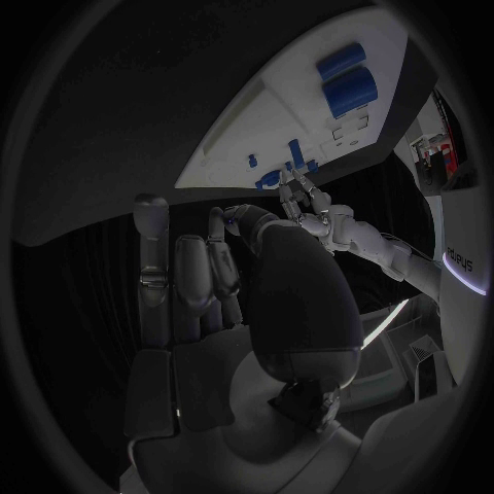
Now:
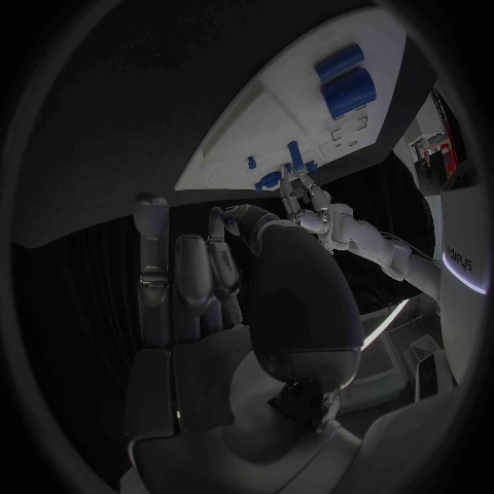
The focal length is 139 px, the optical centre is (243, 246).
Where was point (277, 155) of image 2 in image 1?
[278, 154]
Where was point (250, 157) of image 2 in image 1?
[251, 156]
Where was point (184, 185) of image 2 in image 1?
[185, 183]
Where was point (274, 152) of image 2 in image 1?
[275, 151]
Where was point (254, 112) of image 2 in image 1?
[255, 110]
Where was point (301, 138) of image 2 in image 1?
[302, 136]
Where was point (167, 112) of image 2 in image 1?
[168, 109]
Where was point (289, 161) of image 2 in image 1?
[290, 159]
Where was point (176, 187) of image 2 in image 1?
[176, 185]
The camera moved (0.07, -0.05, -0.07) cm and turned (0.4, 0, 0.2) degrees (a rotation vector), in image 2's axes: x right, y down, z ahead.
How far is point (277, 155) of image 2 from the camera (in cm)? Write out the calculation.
Match in image 1: (278, 154)
Lens distortion: too large to triangulate
Depth by eye ≈ 22.8 cm
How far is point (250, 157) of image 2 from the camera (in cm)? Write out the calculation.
Match in image 1: (251, 156)
Lens distortion: too large to triangulate
Depth by eye ≈ 19.9 cm
